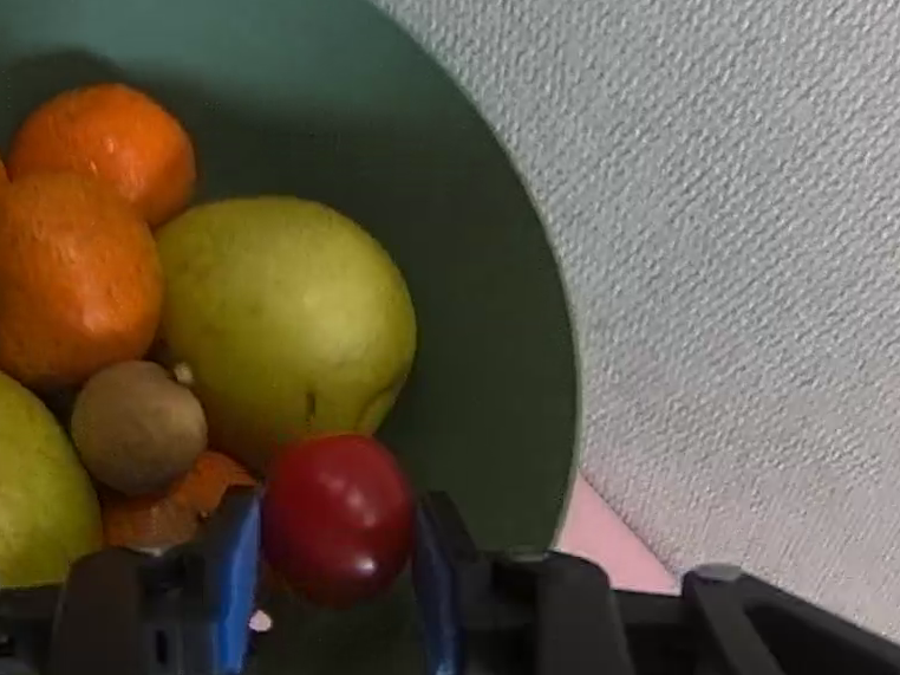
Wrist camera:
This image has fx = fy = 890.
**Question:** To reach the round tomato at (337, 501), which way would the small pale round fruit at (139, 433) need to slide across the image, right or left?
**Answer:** Right

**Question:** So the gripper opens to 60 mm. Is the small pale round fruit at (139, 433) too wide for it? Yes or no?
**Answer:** No

